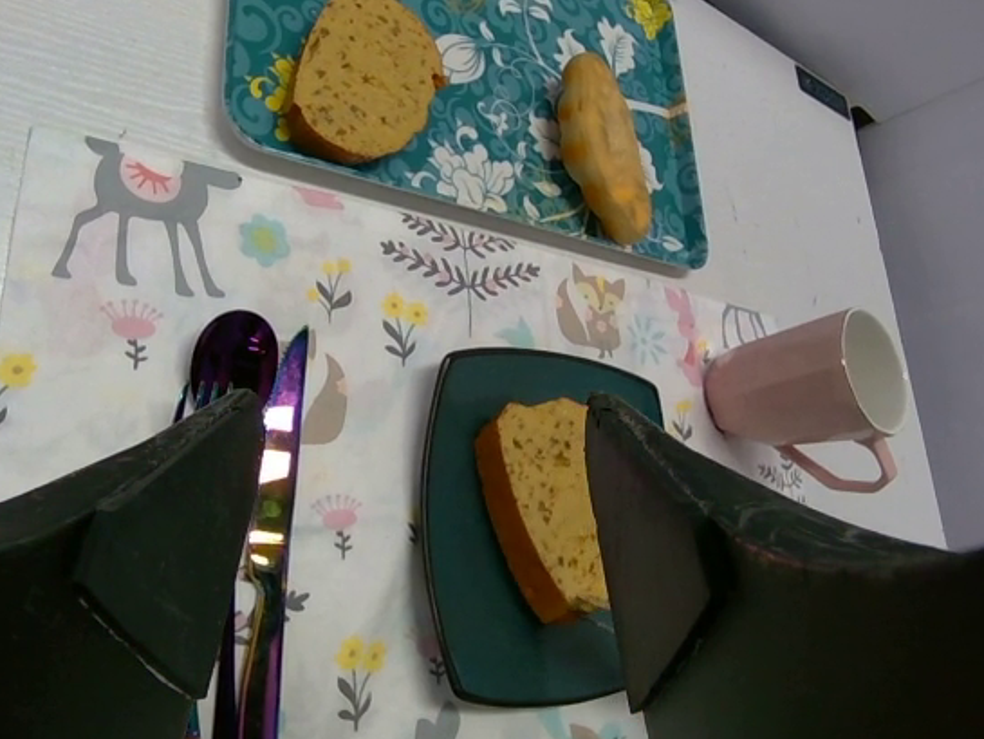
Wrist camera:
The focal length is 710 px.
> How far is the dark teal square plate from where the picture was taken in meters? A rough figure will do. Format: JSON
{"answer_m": 0.34}
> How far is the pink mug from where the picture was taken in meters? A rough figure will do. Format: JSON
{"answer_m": 0.45}
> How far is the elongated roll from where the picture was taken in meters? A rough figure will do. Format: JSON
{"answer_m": 0.46}
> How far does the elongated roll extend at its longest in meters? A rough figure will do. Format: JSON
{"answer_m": 0.13}
